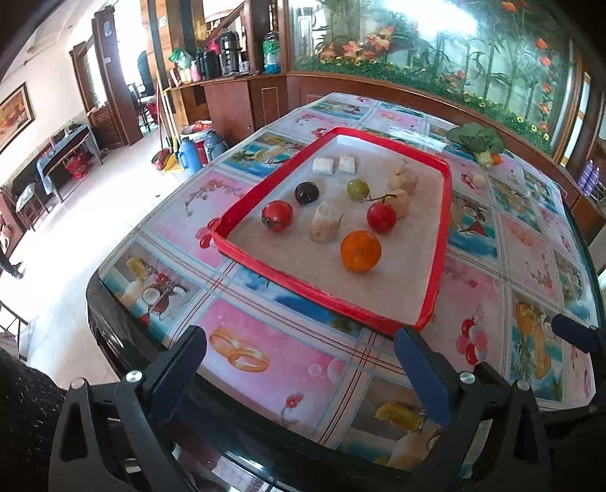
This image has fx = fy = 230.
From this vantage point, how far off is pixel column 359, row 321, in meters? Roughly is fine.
~0.17 m
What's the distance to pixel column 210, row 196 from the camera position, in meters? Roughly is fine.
~0.28 m
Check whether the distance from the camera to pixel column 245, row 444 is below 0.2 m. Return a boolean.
True
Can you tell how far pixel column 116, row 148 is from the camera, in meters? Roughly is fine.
~2.58 m
